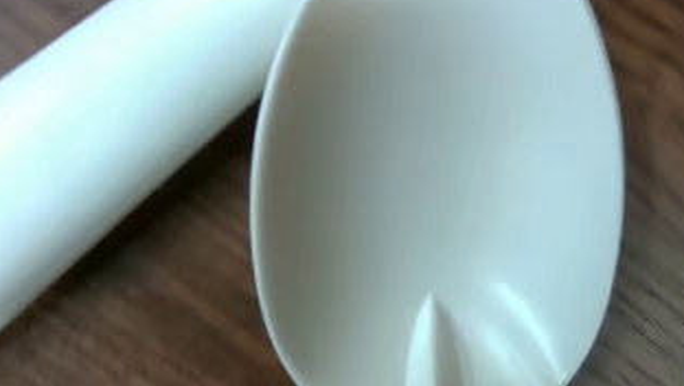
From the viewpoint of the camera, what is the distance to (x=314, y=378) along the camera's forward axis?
0.09 m

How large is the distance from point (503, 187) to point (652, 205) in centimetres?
1.7

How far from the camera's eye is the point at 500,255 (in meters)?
0.08

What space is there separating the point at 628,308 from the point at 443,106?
3.3cm

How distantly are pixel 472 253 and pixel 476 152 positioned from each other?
12 millimetres

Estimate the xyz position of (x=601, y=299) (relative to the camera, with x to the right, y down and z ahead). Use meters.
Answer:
(0.030, 0.012, 0.079)

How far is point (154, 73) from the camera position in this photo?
2.94 inches

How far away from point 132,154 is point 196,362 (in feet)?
0.09

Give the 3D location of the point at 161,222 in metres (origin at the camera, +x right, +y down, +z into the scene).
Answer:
(-0.021, 0.004, 0.086)

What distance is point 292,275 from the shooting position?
83mm

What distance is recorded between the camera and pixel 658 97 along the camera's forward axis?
74mm

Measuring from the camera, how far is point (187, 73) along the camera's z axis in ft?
0.24

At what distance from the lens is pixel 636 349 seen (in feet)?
0.27

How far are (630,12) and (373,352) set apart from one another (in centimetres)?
4.8

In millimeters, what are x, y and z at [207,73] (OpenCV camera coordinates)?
(-13, -12, 75)

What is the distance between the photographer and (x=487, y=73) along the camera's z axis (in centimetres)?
7.5

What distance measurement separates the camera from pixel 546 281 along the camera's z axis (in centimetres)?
8.0
